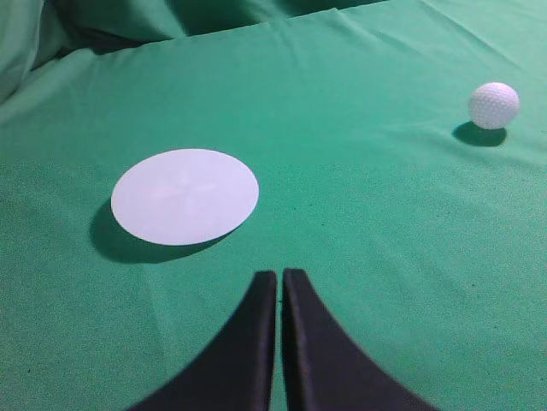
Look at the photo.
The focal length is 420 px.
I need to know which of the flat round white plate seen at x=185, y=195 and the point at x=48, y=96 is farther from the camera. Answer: point at x=48, y=96
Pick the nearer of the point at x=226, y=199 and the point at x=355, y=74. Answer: point at x=226, y=199
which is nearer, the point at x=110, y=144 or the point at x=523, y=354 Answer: point at x=523, y=354
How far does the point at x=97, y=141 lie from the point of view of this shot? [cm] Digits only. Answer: 44.8
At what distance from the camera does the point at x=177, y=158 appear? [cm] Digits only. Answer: 38.3
